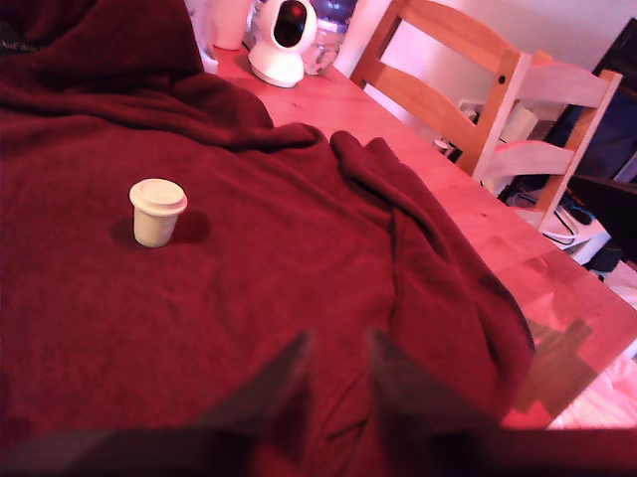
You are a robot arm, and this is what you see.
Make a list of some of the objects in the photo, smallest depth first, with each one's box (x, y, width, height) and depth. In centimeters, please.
- small white cup: [129, 178, 58, 69], 29.4 cm
- dark red blanket: [0, 0, 531, 476], 38.9 cm
- white security camera: [249, 0, 68, 87], 61.5 cm
- wooden chair: [351, 0, 270, 230], 64.6 cm
- small white cup: [201, 0, 52, 51], 65.3 cm

